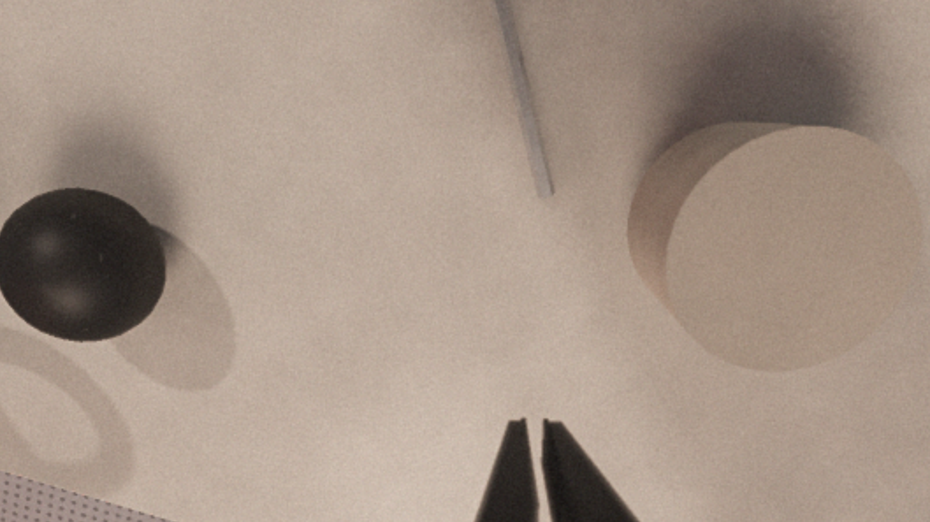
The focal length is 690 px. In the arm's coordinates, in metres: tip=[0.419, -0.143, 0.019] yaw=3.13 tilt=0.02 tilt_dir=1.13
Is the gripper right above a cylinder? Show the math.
Cylinder: pixel (776, 239)
Spot straight below the gripper: (514, 306)
Error right in the image ≈ 0.054 m
Error up in the image ≈ 0.028 m
Image right, in the arm's axes = (cos(yaw), sin(yaw)) = (cos(3.13), sin(3.13)) = (-1.000, 0.012)
Image up, in the arm's axes = (-sin(yaw), cos(yaw)) = (-0.012, -1.000)
Move = error right × image right + error up × image up = 0.054 × (-1.000, 0.012) + 0.028 × (-0.012, -1.000) = (-0.054, -0.027) m
Goal = tip + move = (0.419, -0.143) + (-0.054, -0.027) = (0.365, -0.170) m
Length of the move = √((-0.054)² + (-0.027)²) = 0.060 m
Lined up (within 0.02 m)? 0.060 ≥ 0.02, so no
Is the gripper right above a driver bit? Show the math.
Driver bit: pixel (521, 90)
Spot straight below the gripper: (514, 306)
Error right in the image ≈ 0.000 m
Error up in the image ≈ 0.059 m
Image right, in the arm's axes = (cos(yaw), sin(yaw)) = (cos(3.13), sin(3.13)) = (-1.000, 0.012)
Image up, in the arm's axes = (-sin(yaw), cos(yaw)) = (-0.012, -1.000)
Move = error right × image right + error up × image up = 0.000 × (-1.000, 0.012) + 0.059 × (-0.012, -1.000) = (-0.001, -0.059) m
Goal = tip + move = (0.419, -0.143) + (-0.001, -0.059) = (0.418, -0.202) m
Length of the move = √((-0.001)² + (-0.059)²) = 0.059 m
Lined up (within 0.02 m)? 0.059 ≥ 0.02, so no
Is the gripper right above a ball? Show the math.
Ball: pixel (79, 264)
Spot straight below the gripper: (514, 306)
Error right in the image ≈ -0.103 m
Error up in the image ≈ 0.020 m
Image right, in the arm's axes = (cos(yaw), sin(yaw)) = (cos(3.13), sin(3.13)) = (-1.000, 0.012)
Image up, in the arm's axes = (-sin(yaw), cos(yaw)) = (-0.012, -1.000)
Move = error right × image right + error up × image up = -0.103 × (-1.000, 0.012) + 0.020 × (-0.012, -1.000) = (0.103, -0.021) m
Goal = tip + move = (0.419, -0.143) + (0.103, -0.021) = (0.522, -0.164) m
Length of the move = √(0.103² + (-0.021)²) = 0.105 m
Lined up (within 0.02 m)? 0.105 ≥ 0.02, so no
